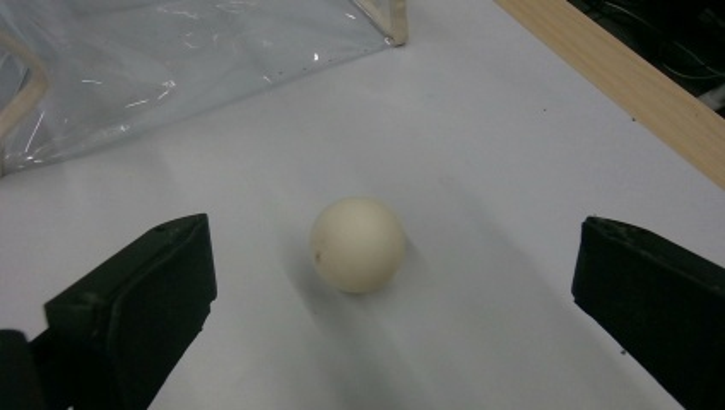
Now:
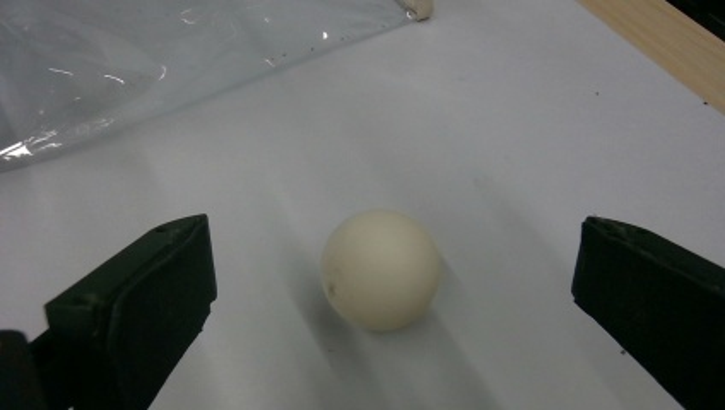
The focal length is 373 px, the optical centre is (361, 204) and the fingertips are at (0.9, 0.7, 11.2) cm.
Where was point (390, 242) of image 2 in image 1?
[364, 220]
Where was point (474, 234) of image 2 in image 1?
[438, 223]
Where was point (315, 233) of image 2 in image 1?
[304, 219]
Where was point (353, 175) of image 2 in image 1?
[336, 173]
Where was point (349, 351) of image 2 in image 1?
[333, 312]
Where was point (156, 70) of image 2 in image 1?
[168, 85]
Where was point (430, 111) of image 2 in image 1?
[403, 123]
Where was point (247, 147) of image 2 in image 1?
[247, 150]
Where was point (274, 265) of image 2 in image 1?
[270, 245]
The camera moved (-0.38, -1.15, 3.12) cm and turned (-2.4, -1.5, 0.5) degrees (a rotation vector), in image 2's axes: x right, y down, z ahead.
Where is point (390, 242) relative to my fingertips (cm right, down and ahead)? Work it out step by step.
In image 1: (364, 220)
Lens distortion: small
Without the rotation = (364, 220) rotated by (2.4, 1.5, -0.5) degrees = (374, 204)
Shift in y = 204 - 242 = -38 px
Pixels from centre = 204 - 204 = 0 px
Depth = (focal length * move down - pixels from centre * move ahead) / shift = (373 * (-1.15) - 0 * 3.12) / (-38) = (-428.95 - 0) / (-38) = -428.95 / (-38) = 11.3 cm
Right of the camera = (x - centre x) * depth / focal length = (390 - 361) * 11.3 / 373 = 0.9 cm
Down from the camera = (y - centre y) * depth / focal length = (242 - 204) * 11.3 / 373 = 1.2 cm
Offset = (right, down, depth) - fingertips = (0.9, 1.2, 11.3) - (0.9, 0.7, 11.2) = (0.0, 0.5, 0.1) cm
If I closed now, would that point be between the fingertips? yes
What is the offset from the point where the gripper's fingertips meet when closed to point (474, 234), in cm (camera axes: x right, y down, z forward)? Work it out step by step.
In image 1: (438, 223)
Lens distortion: small
Without the rotation = (438, 223) rotated by (2.4, 1.5, -0.5) degrees = (448, 207)
Shift in y = 207 - 234 = -27 px
Pixels from centre = 207 - 204 = 3 px
Depth = (focal length * move down - pixels from centre * move ahead) / shift = (373 * (-1.15) - 3 * 3.12) / (-27) = (-428.95 - 9.36) / (-27) = -438.31 / (-27) = 16.2 cm
Right of the camera = (x - centre x) * depth / focal length = (474 - 361) * 16.2 / 373 = 4.9 cm
Down from the camera = (y - centre y) * depth / focal length = (234 - 204) * 16.2 / 373 = 1.3 cm
Offset = (right, down, depth) - fingertips = (4.9, 1.3, 16.2) - (0.9, 0.7, 11.2) = (4.0, 0.6, 5.0) cm
If I closed now, would that point be between the fingertips? no
